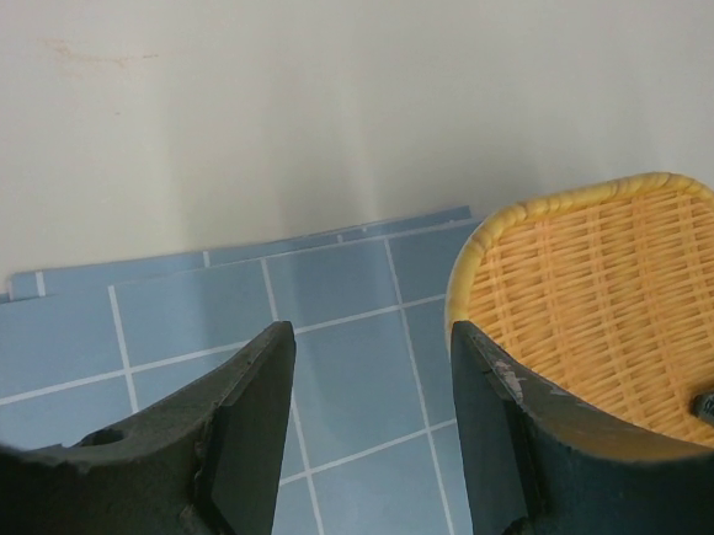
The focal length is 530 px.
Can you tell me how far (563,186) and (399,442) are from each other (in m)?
0.235

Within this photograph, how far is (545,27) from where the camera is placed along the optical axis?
43.1cm

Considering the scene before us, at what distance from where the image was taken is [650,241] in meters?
0.275

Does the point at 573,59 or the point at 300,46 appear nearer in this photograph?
the point at 300,46

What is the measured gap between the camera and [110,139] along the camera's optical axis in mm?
297

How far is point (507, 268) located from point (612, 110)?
0.287m

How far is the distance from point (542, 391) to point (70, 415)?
257mm

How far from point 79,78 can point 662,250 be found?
12.98 inches

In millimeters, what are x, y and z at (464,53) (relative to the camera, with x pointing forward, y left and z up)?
(395, -81, 161)

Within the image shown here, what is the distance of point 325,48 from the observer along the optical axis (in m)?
0.353

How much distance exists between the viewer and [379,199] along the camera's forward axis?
0.352 m

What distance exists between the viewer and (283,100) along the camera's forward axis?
33.7cm

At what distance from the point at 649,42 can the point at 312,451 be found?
0.464 meters

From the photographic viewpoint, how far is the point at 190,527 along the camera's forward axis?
0.067 meters

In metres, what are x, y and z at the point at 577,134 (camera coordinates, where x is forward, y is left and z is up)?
(0.427, -0.181, 0.109)

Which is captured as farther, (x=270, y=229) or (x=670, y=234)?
(x=270, y=229)

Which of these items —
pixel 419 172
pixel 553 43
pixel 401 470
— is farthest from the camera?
pixel 553 43

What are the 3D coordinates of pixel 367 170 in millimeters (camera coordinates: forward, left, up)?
(352, -7, 64)

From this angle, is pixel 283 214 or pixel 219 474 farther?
pixel 283 214

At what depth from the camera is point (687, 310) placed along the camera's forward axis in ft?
0.913

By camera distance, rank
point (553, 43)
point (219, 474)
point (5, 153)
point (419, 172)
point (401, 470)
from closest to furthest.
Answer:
point (219, 474) < point (5, 153) < point (401, 470) < point (419, 172) < point (553, 43)

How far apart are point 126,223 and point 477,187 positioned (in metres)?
0.233

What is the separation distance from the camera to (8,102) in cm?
28.1
